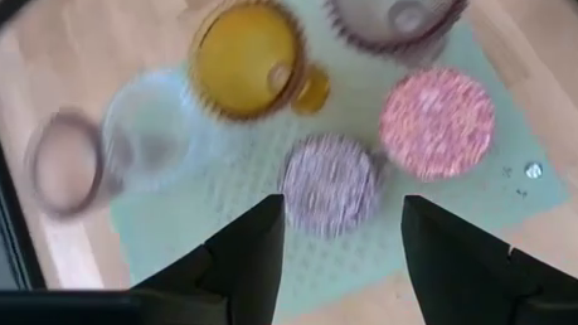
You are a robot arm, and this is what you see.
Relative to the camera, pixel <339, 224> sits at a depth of 24.8 cm.
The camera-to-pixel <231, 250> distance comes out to 7.3 cm.
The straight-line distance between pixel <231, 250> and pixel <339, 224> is 18.0 cm.
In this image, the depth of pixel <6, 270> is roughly 62.6 cm.
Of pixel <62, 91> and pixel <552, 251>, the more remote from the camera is pixel <62, 91>.
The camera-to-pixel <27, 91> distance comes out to 61.2 cm.
